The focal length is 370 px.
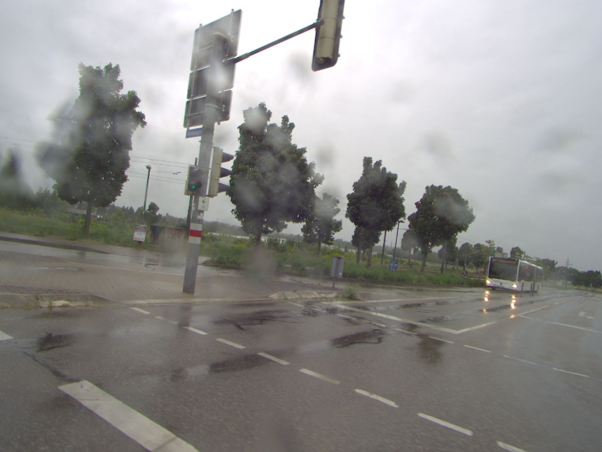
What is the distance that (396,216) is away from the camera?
2952 cm

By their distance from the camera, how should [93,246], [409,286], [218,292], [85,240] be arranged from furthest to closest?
[409,286] > [85,240] > [93,246] > [218,292]

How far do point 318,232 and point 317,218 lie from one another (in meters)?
1.84

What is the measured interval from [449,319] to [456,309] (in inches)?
115

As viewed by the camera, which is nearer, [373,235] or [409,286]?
[409,286]

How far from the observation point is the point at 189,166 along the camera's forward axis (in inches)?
331

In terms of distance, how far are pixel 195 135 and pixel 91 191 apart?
13.8m

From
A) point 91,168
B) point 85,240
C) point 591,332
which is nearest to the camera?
point 591,332

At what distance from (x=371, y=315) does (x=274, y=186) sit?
45.0 ft

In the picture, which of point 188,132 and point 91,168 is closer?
point 188,132

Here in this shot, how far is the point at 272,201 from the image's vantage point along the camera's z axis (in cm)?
2177

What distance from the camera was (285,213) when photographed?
928 inches

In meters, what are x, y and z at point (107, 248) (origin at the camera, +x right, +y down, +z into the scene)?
(-9.50, 1.06, 17.95)

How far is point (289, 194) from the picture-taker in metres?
22.5

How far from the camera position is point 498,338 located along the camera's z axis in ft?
28.1

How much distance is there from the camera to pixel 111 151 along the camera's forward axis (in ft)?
66.9

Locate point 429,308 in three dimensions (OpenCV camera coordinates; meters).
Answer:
(4.45, 2.74, 12.95)

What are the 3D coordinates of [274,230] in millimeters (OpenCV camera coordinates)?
(-3121, 501, 44149)

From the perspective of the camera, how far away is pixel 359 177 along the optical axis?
3121cm

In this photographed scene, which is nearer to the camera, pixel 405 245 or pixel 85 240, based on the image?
pixel 85 240

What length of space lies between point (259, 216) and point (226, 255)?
3975mm

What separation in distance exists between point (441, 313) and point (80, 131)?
19703 millimetres

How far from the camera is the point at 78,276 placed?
8883mm
